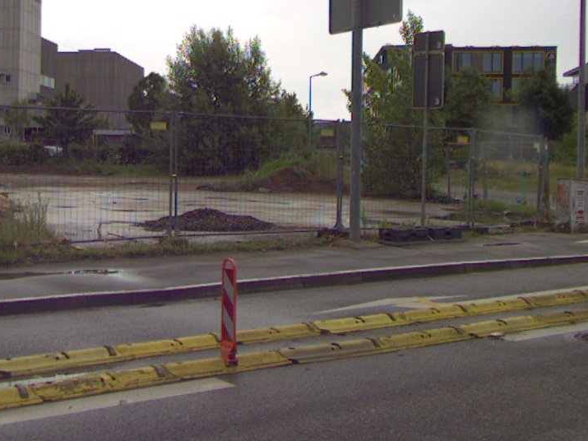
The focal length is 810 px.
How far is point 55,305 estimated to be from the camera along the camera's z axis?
26.4ft

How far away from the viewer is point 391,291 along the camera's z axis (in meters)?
9.62

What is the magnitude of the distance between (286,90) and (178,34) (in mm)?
11380

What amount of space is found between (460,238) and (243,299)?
9.27 m

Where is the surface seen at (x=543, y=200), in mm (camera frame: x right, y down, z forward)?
(6048, -540, 22165)

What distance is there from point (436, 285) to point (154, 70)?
4725cm

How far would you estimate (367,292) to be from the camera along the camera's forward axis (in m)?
9.56

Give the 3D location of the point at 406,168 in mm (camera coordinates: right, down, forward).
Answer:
(3921, -1863, 30982)

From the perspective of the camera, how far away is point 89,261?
10.3 m

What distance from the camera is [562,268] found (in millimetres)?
12295

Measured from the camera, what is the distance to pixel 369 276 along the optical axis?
10726 mm

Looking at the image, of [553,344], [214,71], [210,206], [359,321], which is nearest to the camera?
[553,344]

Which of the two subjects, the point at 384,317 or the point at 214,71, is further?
the point at 214,71

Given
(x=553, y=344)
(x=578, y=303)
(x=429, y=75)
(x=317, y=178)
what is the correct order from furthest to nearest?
(x=317, y=178), (x=429, y=75), (x=578, y=303), (x=553, y=344)

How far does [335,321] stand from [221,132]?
124 feet

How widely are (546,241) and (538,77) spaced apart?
3249cm

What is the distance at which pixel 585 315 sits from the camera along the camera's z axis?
8.59m

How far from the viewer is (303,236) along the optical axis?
44.5 ft

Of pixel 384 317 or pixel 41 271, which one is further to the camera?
pixel 41 271

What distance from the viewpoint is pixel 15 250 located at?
33.5ft

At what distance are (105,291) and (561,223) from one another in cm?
1195

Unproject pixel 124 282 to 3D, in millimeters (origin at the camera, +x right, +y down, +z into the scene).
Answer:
(-1876, 674, 8914)
